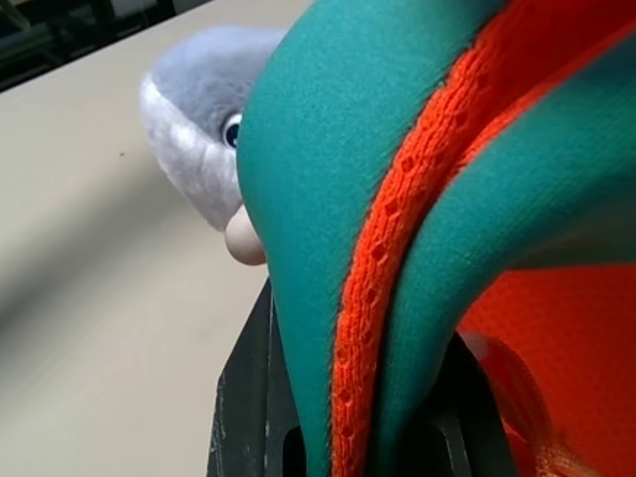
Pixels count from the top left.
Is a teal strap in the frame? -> yes
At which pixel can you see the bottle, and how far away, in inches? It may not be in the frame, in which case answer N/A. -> N/A
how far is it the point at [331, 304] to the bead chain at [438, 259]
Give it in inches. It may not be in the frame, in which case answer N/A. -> N/A
